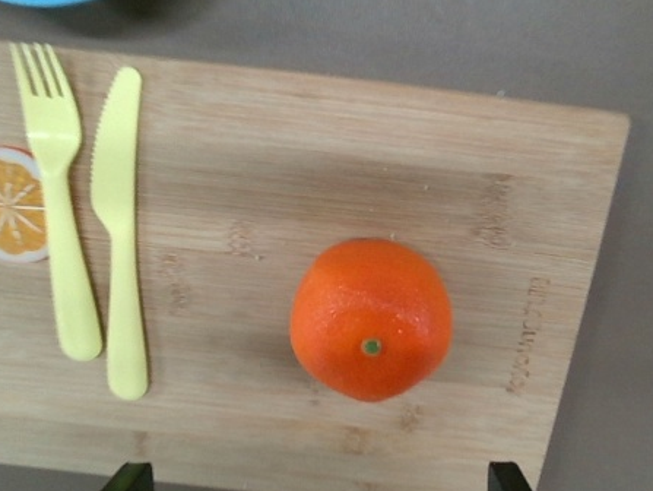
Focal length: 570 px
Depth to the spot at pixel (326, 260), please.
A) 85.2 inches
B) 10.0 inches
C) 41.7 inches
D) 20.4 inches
B
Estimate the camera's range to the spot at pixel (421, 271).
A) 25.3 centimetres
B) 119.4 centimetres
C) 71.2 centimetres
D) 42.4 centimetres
A
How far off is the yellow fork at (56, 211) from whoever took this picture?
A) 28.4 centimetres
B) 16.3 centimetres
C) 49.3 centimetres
A
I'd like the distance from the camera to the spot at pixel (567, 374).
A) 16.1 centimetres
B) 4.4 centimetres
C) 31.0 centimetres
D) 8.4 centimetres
C
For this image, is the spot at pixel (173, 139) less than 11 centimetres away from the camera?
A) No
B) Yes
A
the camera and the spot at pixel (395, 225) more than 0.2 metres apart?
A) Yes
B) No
A
